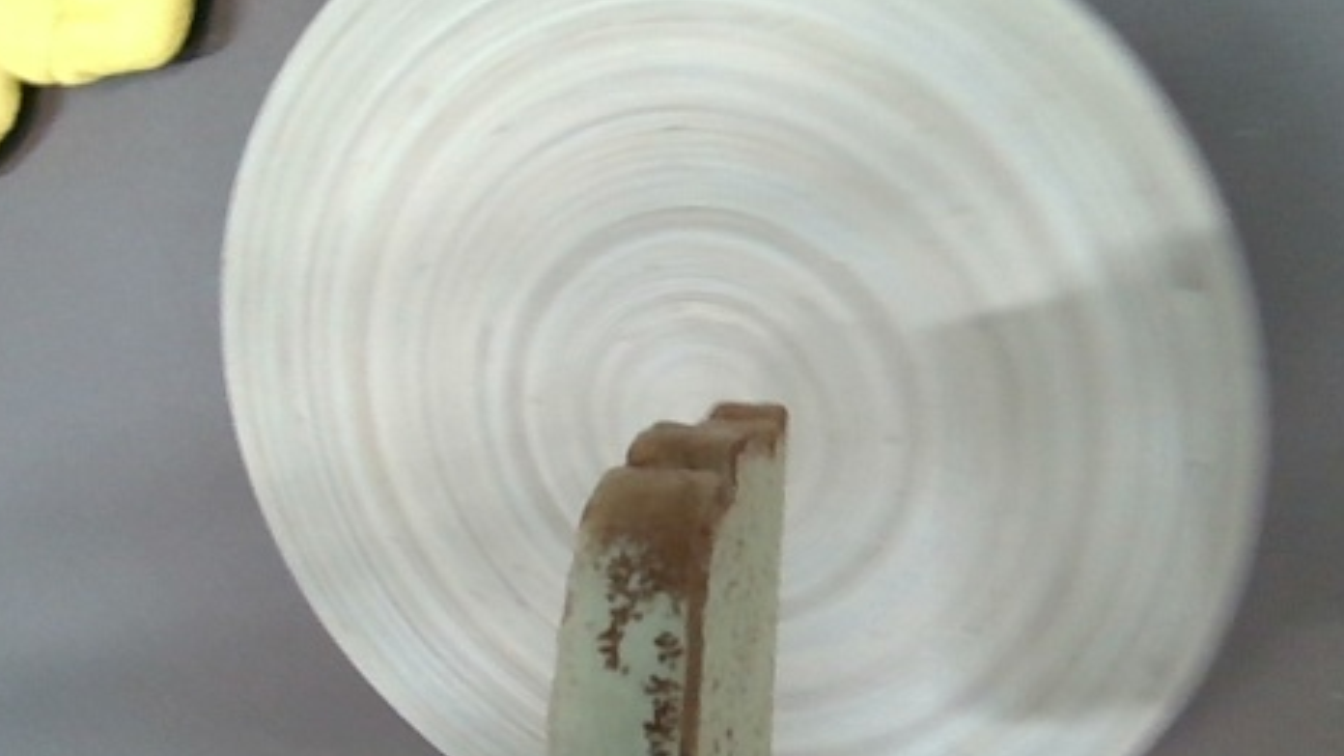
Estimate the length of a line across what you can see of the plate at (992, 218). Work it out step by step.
Physical size ≈ 29.7 cm
Opposite edges: (232, 197), (1260, 519)
Apparent size = √((1260 - 232)² + (519 - 197)²) = 1077 px
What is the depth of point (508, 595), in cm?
38.2
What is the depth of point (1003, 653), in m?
0.32
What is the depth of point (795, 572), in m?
0.35
